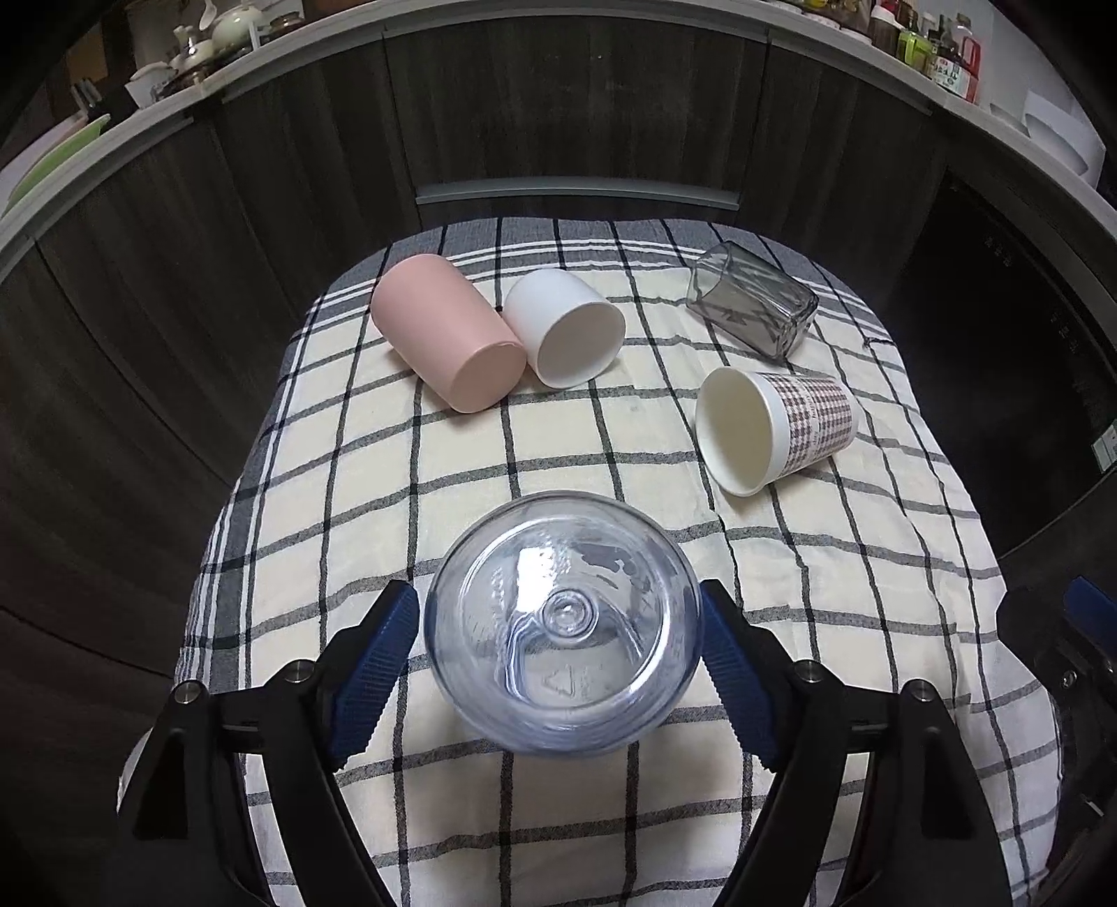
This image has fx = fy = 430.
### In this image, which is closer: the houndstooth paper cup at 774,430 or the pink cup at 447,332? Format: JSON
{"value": "houndstooth paper cup"}

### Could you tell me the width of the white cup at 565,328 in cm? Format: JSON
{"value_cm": 5.8}

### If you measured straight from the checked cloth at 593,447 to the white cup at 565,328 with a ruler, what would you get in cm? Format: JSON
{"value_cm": 7.5}

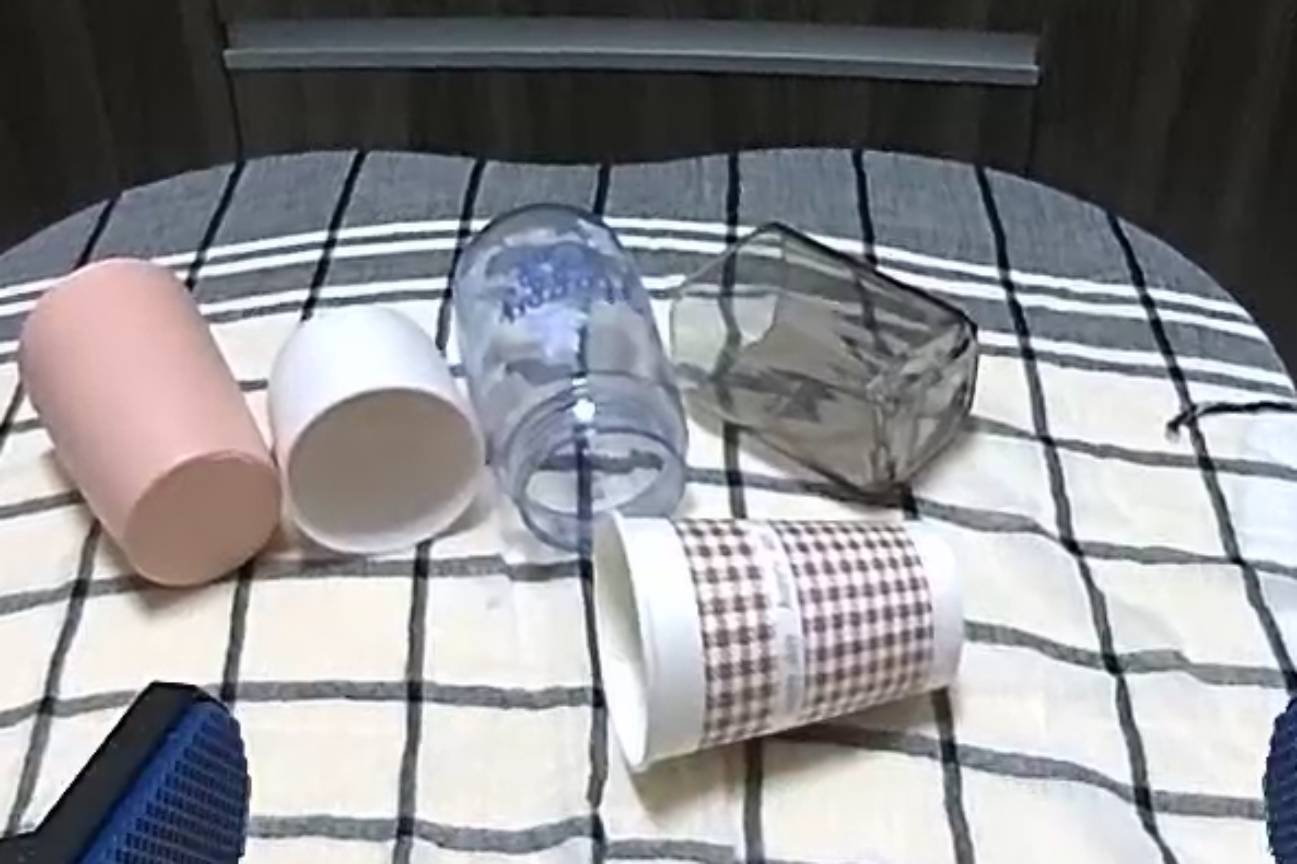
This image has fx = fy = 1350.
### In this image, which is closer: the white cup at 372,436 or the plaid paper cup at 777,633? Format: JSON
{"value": "plaid paper cup"}

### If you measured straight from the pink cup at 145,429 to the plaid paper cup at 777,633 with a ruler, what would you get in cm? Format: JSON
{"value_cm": 21.3}

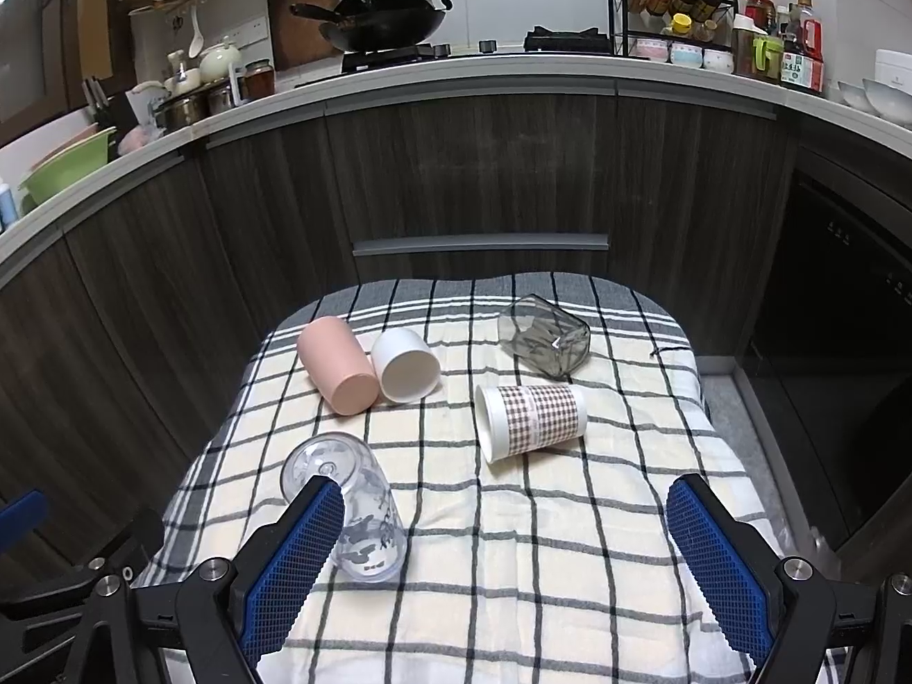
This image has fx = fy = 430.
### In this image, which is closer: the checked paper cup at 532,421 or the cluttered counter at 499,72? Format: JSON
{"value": "checked paper cup"}

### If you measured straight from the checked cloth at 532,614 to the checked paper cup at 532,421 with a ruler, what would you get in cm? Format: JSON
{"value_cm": 16.4}

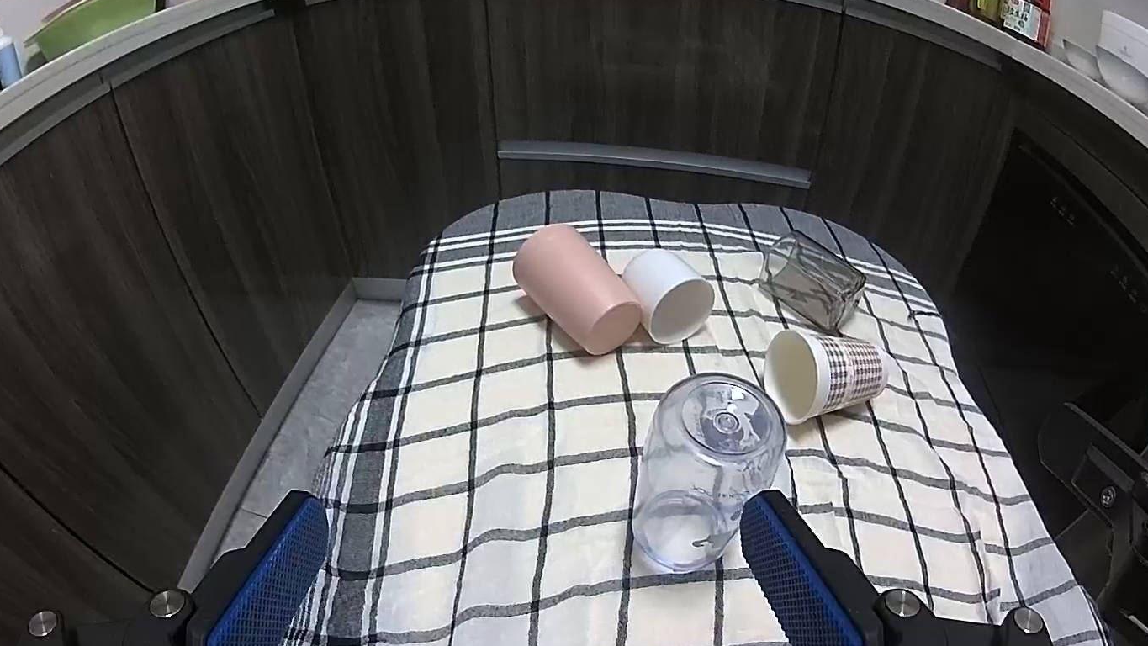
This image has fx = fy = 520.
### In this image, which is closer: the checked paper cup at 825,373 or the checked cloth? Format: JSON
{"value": "checked cloth"}

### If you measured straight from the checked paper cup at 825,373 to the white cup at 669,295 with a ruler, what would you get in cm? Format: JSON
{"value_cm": 14.0}

